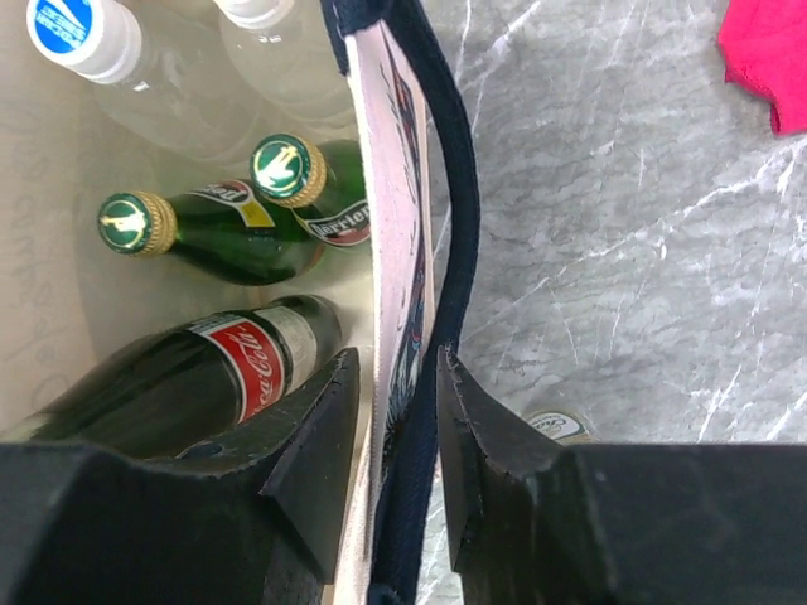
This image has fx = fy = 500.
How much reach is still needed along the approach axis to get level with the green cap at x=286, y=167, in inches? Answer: About 3.1 inches.
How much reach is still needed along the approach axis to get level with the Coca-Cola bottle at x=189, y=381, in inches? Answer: About 0.9 inches.
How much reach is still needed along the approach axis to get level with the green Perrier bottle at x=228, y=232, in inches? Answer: About 4.2 inches.
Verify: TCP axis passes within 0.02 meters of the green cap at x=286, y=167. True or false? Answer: False
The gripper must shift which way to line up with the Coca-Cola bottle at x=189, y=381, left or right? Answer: I'm going with left.
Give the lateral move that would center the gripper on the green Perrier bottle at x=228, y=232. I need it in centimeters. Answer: 9.0 centimeters to the left, more or less.
